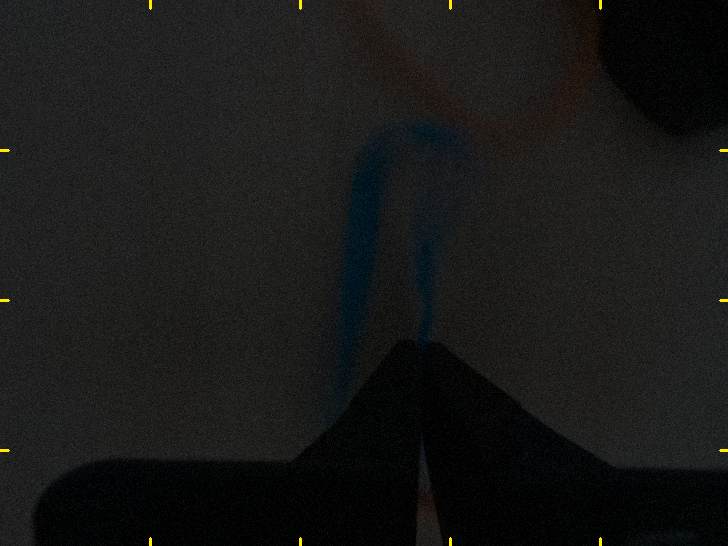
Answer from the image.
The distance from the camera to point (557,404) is 0.116 metres.
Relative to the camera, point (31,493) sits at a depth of 0.109 metres.
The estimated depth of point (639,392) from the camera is 0.117 metres.
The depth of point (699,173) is 0.115 metres.
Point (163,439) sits 0.111 metres from the camera.
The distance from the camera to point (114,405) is 0.109 metres.
